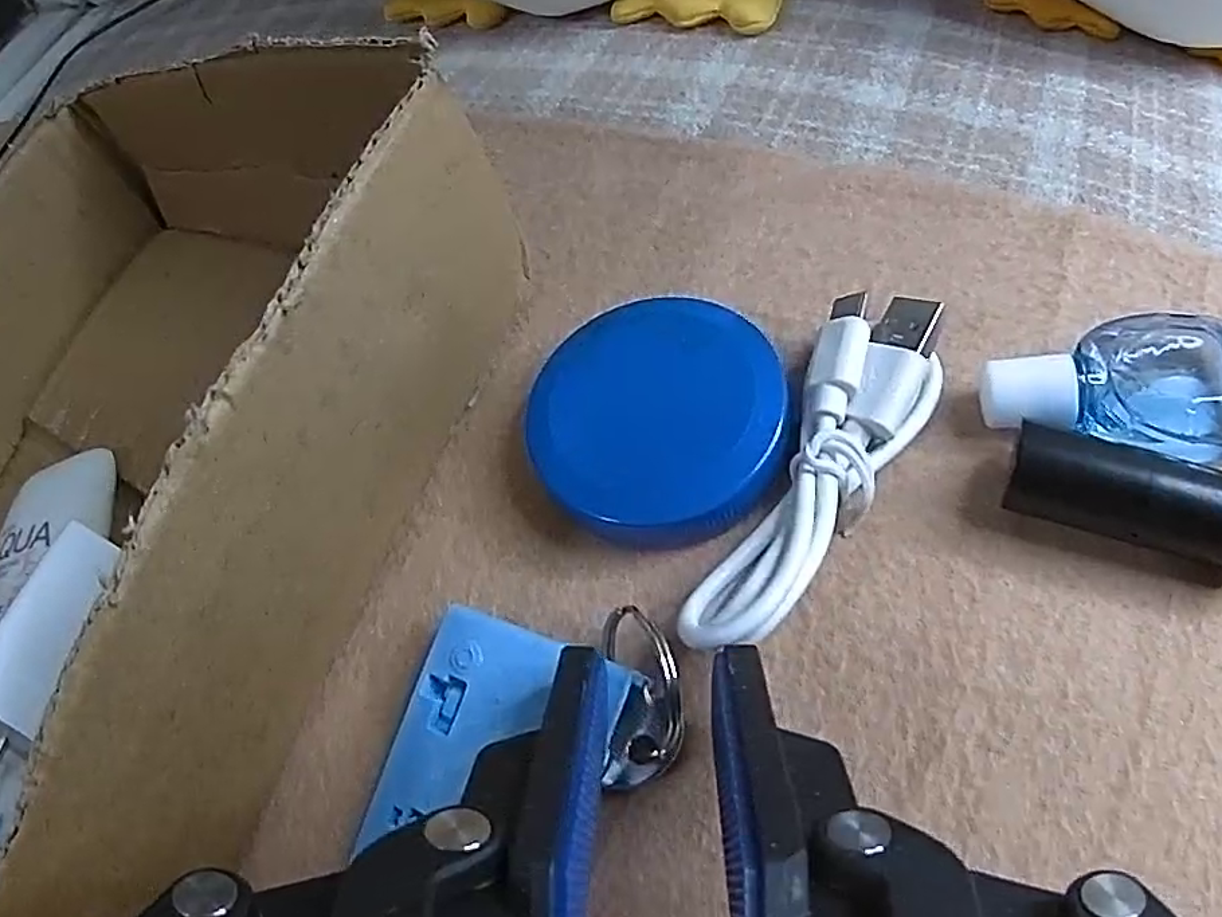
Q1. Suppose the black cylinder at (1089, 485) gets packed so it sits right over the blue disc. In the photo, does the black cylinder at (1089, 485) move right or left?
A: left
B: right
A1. A: left

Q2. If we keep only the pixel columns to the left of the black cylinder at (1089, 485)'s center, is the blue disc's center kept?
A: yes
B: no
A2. A: yes

